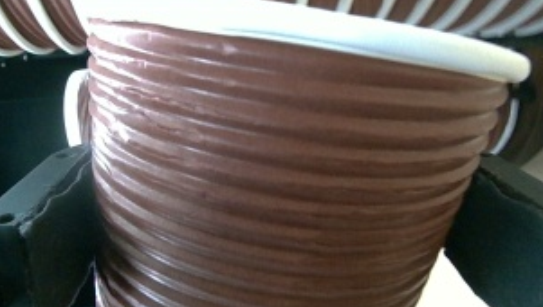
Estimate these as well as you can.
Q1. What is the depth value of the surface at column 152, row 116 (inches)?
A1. ~2.2 in.

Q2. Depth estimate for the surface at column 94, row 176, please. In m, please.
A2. ~0.073 m.

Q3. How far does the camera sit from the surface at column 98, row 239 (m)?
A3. ~0.076 m.

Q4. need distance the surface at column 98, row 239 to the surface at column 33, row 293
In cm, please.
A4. ~1.6 cm.

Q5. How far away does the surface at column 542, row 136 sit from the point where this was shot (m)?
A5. ~0.214 m.

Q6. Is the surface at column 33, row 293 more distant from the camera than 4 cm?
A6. Yes.

